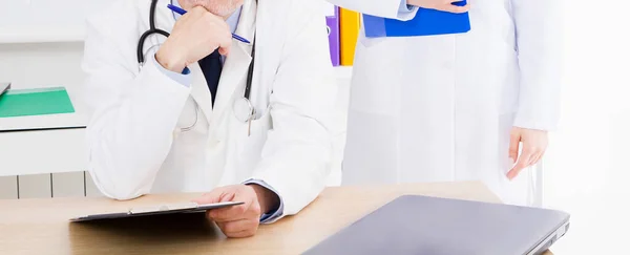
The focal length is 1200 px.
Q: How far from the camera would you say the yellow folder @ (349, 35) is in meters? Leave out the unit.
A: 2.94
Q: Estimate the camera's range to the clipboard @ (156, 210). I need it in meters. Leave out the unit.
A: 1.40
